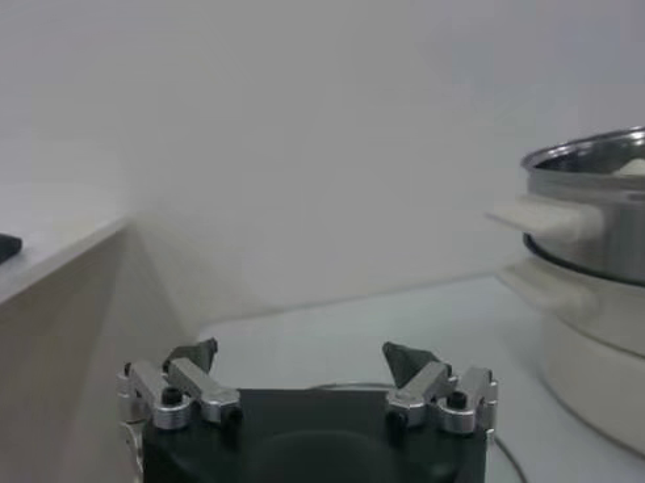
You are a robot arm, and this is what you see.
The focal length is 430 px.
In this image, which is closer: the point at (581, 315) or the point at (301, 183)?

The point at (581, 315).

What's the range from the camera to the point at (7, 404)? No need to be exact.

0.73 m.

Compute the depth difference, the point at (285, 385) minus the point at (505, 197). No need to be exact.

-0.16 m.

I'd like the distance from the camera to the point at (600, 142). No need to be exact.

0.45 m.

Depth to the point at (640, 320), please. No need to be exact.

0.31 m.

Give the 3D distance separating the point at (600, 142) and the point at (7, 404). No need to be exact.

0.97 m.

